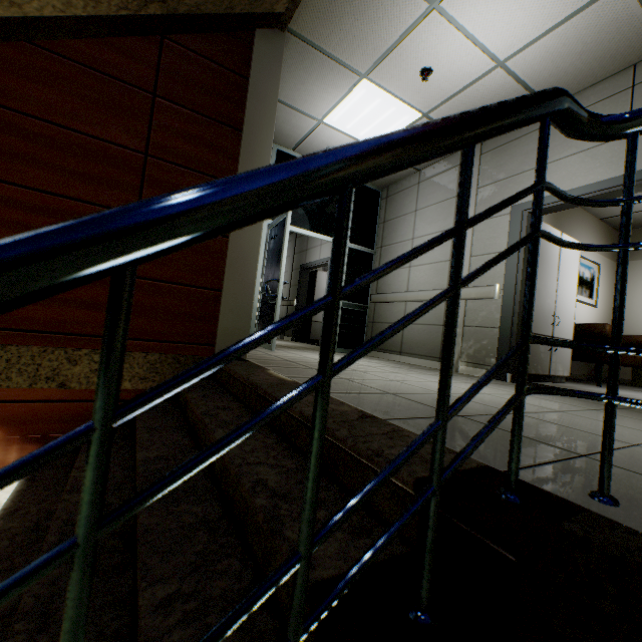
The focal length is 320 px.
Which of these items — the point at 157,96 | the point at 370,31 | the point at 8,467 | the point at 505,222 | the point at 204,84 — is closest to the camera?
the point at 8,467

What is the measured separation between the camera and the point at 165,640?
67cm

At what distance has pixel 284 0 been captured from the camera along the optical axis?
2.80m

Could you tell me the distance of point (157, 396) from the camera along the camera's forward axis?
0.36 m

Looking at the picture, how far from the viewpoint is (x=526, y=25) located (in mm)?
2896

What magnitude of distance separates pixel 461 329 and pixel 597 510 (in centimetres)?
395

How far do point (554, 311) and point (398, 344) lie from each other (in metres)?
2.23

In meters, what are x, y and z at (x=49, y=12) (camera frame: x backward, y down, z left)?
(-2.10, -2.02, 1.78)

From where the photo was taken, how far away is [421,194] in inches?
214

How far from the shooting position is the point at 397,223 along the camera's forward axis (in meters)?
5.87

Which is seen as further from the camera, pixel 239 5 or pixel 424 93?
pixel 424 93

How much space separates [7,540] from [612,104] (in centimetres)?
567

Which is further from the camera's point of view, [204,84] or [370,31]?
[370,31]

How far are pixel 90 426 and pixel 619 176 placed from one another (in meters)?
4.50

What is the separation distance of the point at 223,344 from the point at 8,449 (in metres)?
1.62

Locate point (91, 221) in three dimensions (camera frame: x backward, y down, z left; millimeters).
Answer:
(-316, -98, 225)

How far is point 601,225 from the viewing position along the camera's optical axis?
6.66 metres

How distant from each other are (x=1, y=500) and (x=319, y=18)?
14.8 ft

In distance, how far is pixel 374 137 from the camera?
50cm

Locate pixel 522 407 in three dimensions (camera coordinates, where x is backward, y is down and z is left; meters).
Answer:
(-0.74, 0.20, -0.46)

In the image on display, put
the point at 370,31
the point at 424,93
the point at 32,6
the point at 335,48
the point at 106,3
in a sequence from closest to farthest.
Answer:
the point at 32,6 < the point at 106,3 < the point at 370,31 < the point at 335,48 < the point at 424,93

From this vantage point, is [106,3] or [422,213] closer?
[106,3]

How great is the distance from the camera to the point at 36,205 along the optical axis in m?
2.29
